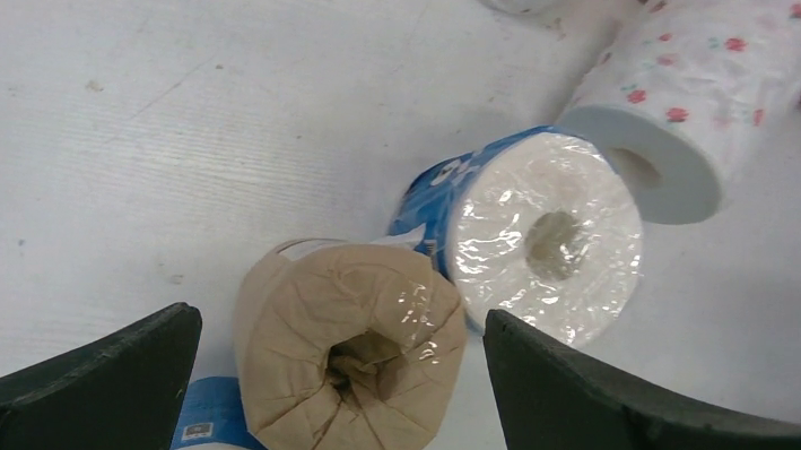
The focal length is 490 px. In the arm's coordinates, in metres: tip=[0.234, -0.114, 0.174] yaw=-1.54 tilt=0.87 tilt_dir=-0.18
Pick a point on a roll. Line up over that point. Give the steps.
Roll: pixel (706, 69)
Spot straight below the gripper: (313, 297)
Error right in the image: about 0.212 m
Error up in the image: about 0.116 m
Image right, in the arm's axes = (cos(yaw), sin(yaw)) = (cos(-1.54), sin(-1.54)) = (0.031, -1.000)
Image up, in the arm's axes = (-sin(yaw), cos(yaw)) = (1.000, 0.031)
Move = error right * image right + error up * image up = 0.212 * (0.031, -1.000) + 0.116 * (1.000, 0.031) = (0.123, -0.208) m
Goal = tip + move = (0.234, -0.114) + (0.123, -0.208) = (0.357, -0.322) m
Length of the move = sqrt(0.123^2 + (-0.208)^2) = 0.242 m
Lined up before the move (within 0.02 m)? 0.242 >= 0.02, so no
